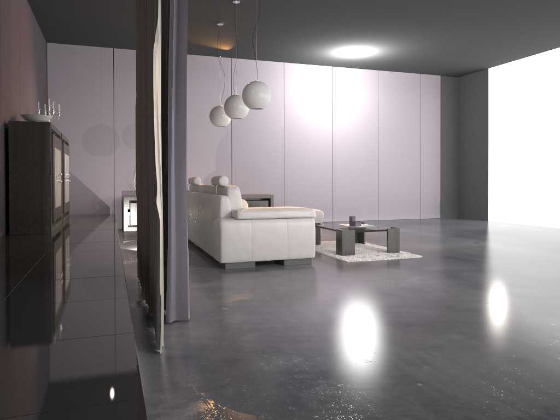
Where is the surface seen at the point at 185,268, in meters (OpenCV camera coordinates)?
(-0.53, 0.47, 2.75)

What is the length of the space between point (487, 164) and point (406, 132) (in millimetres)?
1685

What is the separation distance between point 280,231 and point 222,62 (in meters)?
4.97

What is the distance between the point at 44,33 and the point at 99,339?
274 inches

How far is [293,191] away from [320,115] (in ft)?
5.09

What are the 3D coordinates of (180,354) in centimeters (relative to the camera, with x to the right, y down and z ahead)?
(-46, 78, 226)

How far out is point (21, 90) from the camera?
547cm

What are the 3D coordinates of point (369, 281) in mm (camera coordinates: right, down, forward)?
(719, 761, 3869)

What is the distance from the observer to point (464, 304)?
315 cm

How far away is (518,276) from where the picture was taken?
13.3 ft

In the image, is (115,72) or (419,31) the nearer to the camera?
(419,31)

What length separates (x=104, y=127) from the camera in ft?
26.2

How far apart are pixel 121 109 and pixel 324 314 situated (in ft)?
20.5

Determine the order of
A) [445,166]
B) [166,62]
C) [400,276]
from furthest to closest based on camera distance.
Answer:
[445,166], [400,276], [166,62]

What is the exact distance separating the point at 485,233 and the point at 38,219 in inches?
237

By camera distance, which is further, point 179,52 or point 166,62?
point 166,62

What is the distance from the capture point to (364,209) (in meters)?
9.60

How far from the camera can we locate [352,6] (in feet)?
20.1

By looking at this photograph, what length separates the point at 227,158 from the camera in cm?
867

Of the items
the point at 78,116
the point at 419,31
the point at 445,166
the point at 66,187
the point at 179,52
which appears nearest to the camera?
the point at 179,52

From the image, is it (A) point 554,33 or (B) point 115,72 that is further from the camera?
(B) point 115,72

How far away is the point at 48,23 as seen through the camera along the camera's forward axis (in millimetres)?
6738

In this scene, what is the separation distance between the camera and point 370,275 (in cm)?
409
